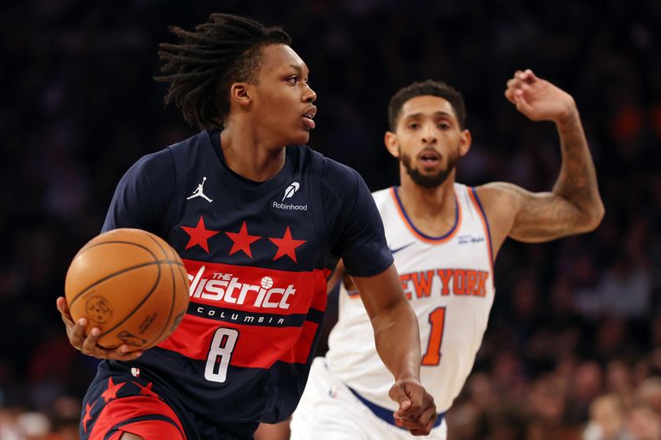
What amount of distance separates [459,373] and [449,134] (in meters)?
1.36

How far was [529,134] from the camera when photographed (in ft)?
80.9

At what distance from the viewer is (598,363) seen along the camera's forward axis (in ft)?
63.3

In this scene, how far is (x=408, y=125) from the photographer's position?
1141cm

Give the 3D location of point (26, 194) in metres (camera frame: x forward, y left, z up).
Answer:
(25.43, 3.77, 0.32)

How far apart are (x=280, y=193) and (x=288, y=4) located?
761 inches

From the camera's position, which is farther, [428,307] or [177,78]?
[428,307]

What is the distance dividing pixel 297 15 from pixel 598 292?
7.01m

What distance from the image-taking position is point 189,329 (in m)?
8.09

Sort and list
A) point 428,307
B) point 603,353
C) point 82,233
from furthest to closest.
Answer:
point 82,233
point 603,353
point 428,307

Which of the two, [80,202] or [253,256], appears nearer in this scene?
[253,256]

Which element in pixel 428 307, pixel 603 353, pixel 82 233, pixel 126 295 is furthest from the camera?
pixel 82 233

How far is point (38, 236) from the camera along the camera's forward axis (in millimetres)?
24646

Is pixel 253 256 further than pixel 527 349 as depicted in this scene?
No

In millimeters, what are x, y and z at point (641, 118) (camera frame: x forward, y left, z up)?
(24136, -3660, 1197)

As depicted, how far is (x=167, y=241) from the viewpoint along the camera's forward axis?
26.5 feet

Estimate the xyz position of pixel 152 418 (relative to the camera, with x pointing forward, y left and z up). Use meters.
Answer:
(7.67, 0.66, -0.74)

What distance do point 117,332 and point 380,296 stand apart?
184 cm

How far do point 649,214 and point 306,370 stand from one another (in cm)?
1405

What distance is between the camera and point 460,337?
10788 millimetres

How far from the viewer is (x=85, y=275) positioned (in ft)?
23.3

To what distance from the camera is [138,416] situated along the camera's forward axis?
301 inches

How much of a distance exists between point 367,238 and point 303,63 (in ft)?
2.54
